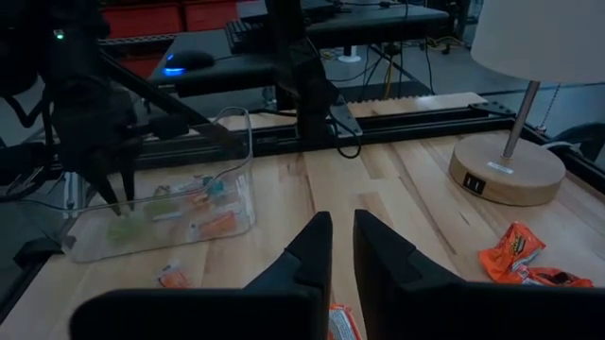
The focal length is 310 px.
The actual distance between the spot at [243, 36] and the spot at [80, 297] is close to 76.9 cm.
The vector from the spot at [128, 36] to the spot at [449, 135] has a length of 246.1 cm.
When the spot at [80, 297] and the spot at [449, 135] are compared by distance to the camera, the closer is the spot at [80, 297].
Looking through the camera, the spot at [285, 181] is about 47.4 cm away.
